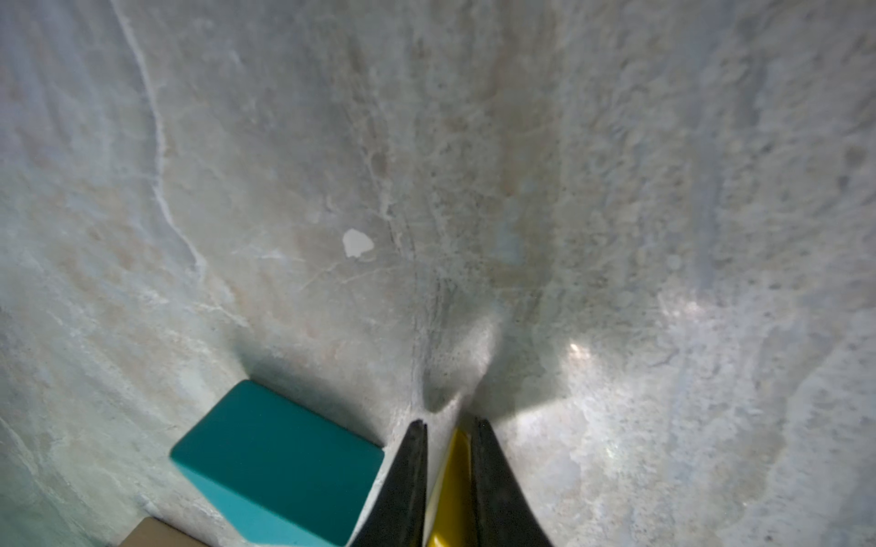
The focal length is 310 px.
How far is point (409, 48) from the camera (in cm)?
6.0
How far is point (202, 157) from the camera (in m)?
0.08
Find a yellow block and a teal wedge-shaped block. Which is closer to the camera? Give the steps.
Yellow block: pixel (454, 517), depth ≈ 7.3 cm
Teal wedge-shaped block: pixel (284, 472), depth ≈ 9.4 cm
Compare the depths: 7.3 < 9.4
Answer: yellow block
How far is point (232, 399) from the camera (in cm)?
10.3
